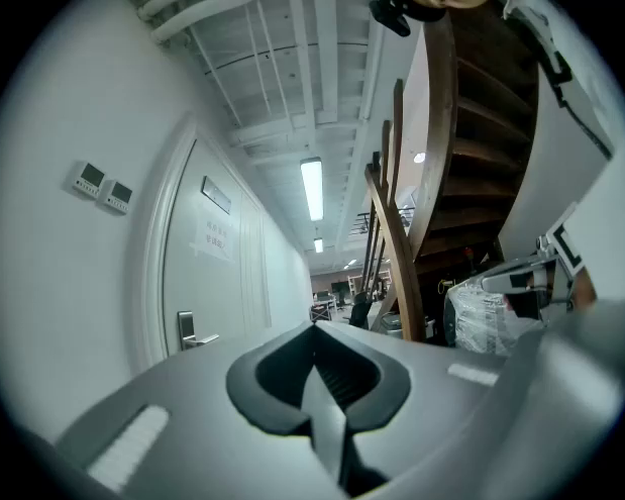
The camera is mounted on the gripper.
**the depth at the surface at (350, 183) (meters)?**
1.816

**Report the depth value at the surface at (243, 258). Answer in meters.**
1.026

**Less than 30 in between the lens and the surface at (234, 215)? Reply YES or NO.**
NO.

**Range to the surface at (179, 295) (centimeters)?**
45.5

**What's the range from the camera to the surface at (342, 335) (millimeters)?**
83

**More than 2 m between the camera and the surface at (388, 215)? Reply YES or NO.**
NO.

